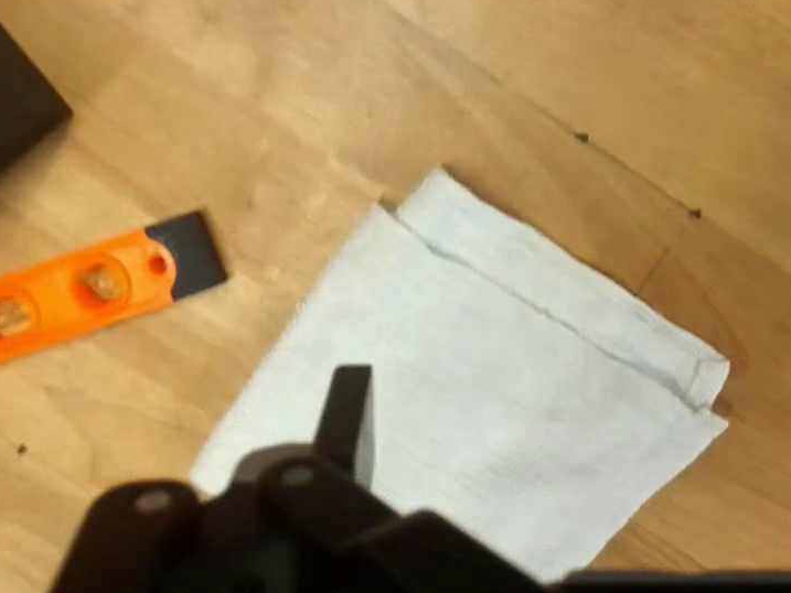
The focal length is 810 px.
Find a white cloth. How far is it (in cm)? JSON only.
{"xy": [547, 389], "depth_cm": 41.8}
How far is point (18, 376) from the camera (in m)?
0.430
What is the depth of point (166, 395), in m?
0.429
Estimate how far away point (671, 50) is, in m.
0.387
